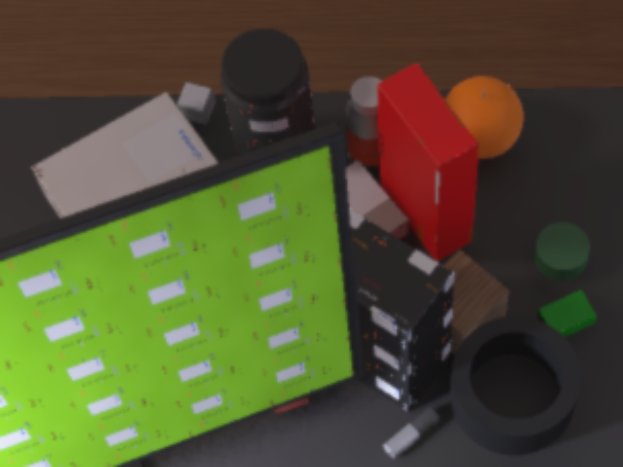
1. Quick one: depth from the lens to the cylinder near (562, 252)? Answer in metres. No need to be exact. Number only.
1.3
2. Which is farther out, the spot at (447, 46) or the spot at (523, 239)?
spot at (447, 46)
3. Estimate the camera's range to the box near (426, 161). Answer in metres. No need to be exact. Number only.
1.2
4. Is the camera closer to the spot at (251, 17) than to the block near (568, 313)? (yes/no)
No.
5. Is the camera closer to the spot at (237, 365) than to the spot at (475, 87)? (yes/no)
Yes.
